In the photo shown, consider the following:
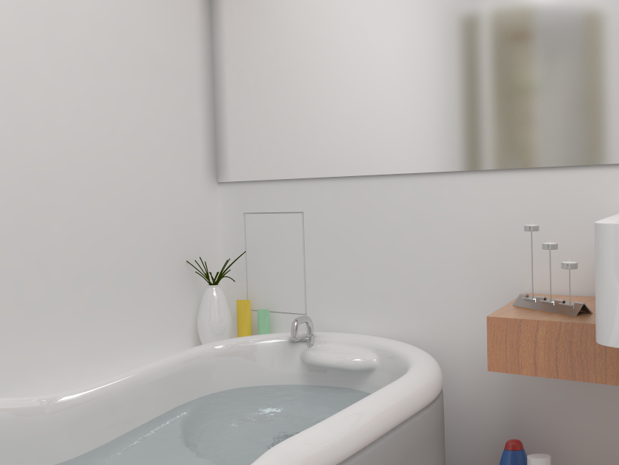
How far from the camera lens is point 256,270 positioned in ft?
7.25

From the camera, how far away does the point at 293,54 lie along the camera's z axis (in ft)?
6.79

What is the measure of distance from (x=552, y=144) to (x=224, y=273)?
108 cm

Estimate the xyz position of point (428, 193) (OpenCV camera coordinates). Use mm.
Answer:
(341, -112, 1875)

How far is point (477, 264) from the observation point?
181 cm

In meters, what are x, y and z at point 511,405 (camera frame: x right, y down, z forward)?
(0.55, 0.47, 1.79)

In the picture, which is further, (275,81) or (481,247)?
(275,81)

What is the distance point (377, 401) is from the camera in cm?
134

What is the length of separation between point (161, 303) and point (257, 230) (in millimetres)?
398

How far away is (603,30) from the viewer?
1.60 metres

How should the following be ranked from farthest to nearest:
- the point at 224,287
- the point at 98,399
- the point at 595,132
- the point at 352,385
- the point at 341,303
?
1. the point at 224,287
2. the point at 341,303
3. the point at 352,385
4. the point at 595,132
5. the point at 98,399

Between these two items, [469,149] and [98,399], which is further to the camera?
[469,149]

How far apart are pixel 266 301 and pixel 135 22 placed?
38.1 inches

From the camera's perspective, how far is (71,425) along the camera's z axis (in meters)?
1.43

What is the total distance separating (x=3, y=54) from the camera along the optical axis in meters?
1.57

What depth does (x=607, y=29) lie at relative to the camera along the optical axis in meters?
1.60

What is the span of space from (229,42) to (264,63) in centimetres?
17

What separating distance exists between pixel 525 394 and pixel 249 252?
38.7 inches

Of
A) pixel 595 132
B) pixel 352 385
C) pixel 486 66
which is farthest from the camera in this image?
pixel 352 385

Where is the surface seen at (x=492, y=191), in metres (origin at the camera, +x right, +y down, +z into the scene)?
(0.50, -0.11, 1.78)

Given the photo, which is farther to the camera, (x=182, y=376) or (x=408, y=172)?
(x=408, y=172)

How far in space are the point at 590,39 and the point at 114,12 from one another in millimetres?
1294

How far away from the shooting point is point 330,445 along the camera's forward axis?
3.79 feet
